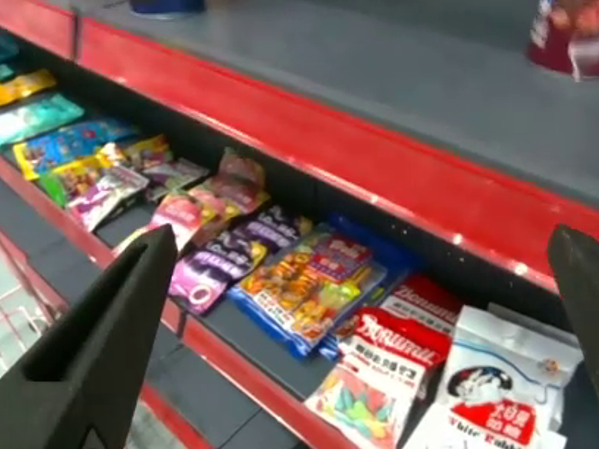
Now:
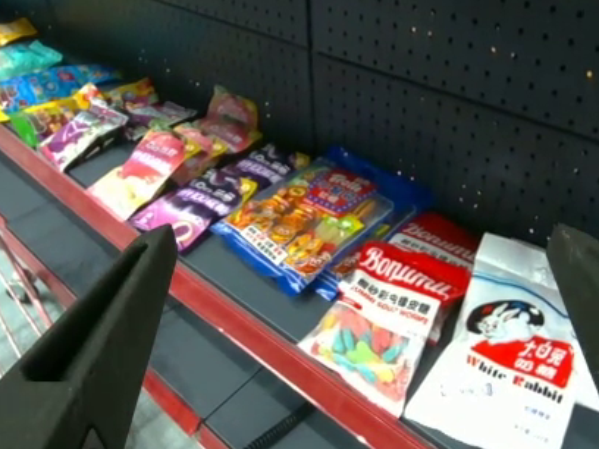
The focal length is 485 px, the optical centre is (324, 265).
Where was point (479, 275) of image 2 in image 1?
[459, 342]
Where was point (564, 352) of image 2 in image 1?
[527, 415]
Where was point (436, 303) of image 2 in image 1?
[422, 369]
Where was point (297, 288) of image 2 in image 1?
[303, 351]
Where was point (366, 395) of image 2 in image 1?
[362, 448]
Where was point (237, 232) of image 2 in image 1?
[250, 298]
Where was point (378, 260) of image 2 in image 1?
[372, 327]
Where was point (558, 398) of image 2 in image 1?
out of view
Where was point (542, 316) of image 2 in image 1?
[510, 381]
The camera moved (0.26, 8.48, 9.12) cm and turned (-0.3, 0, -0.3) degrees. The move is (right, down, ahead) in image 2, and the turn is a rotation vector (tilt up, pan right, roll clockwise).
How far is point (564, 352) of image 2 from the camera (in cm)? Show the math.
Match in image 1: (527, 415)
Lens distortion: small
Corrected for the turn = (527, 415) rotated by (0.3, 0, 0.3) degrees = (526, 413)
Parallax in y = 413 − 352 = 61 px
Pixels from centre = 413 − 265 = 148 px
Depth = (focal length × move down − pixels from centre × move ahead) ÷ parallax = (485 × 8.48 − 148 × 9.12) ÷ 61 = (4112.8 − 1349.76) ÷ 61 = 2763.04 ÷ 61 = 45.3 cm
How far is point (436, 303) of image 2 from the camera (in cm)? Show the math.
Match in image 1: (422, 369)
Lens distortion: small
Corrected for the turn = (422, 369) rotated by (0.3, 0, 0.3) degrees = (421, 367)
Parallax in y = 367 − 303 = 64 px
Pixels from centre = 367 − 265 = 102 px
Depth = (focal length × move down − pixels from centre × move ahead) ÷ parallax = (485 × 8.48 − 102 × 9.12) ÷ 64 = (4112.8 − 930.24) ÷ 64 = 3182.56 ÷ 64 = 49.7 cm
